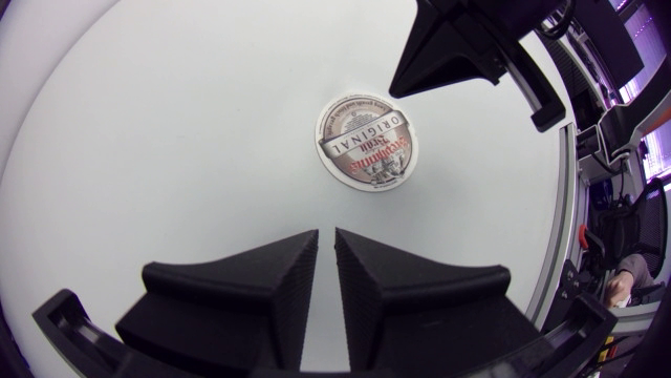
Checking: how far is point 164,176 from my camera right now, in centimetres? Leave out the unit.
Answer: 18.2
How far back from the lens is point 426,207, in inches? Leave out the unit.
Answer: 8.2
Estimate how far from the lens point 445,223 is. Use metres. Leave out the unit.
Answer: 0.205
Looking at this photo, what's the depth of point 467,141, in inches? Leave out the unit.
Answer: 9.3
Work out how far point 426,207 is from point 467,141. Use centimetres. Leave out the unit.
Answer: 10.0
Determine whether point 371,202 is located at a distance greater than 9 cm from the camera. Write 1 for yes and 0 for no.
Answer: 1
